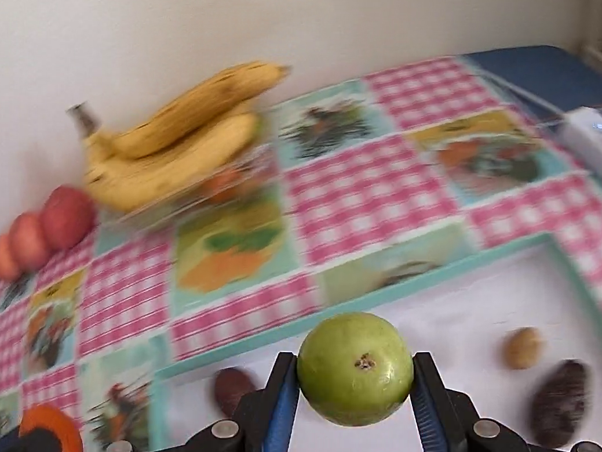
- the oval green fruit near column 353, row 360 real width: 3cm
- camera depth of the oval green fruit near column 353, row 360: 10cm
